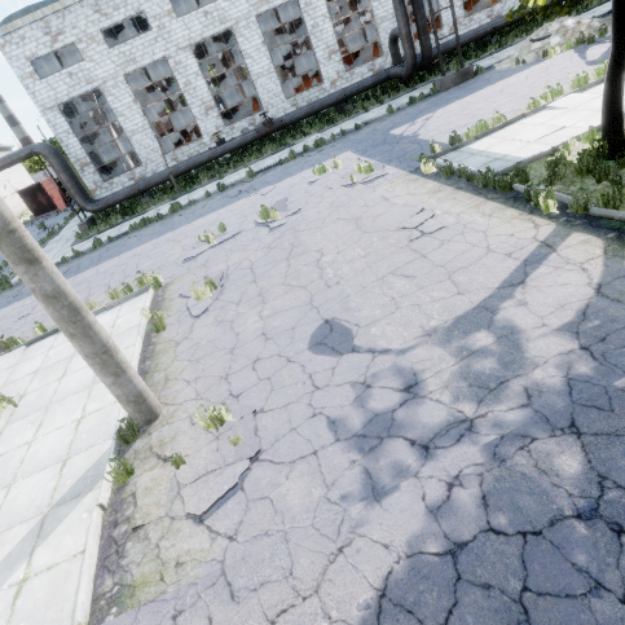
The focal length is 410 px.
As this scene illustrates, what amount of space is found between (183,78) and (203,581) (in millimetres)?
28267

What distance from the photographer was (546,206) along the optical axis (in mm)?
7799

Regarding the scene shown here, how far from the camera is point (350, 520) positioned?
4.44m

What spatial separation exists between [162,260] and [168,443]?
9197 mm

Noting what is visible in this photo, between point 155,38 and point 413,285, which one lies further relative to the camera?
point 155,38

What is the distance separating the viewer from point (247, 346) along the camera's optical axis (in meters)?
7.78

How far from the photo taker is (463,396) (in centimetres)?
520

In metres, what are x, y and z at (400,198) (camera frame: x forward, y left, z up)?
(10.96, -2.30, 3.03)

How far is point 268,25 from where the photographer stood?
39.4 m

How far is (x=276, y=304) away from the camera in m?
8.68

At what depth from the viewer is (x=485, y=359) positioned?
5560 mm

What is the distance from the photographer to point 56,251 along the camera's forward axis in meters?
22.5

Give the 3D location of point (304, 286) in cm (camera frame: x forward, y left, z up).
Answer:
(888, 19, 57)

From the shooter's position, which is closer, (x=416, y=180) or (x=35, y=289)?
(x=35, y=289)

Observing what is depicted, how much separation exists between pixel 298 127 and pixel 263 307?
2126cm

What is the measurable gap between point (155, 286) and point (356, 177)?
7.35m

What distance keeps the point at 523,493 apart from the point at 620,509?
720 millimetres

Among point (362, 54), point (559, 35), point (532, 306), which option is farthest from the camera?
point (362, 54)

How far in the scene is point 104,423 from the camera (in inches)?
290

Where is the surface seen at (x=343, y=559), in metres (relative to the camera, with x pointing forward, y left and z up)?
(4.15, -0.29, -2.38)

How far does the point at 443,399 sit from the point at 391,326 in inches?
68.8

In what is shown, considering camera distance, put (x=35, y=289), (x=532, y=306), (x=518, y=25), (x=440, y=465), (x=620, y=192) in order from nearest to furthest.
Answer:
1. (x=440, y=465)
2. (x=35, y=289)
3. (x=532, y=306)
4. (x=620, y=192)
5. (x=518, y=25)

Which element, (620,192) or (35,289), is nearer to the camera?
(35,289)
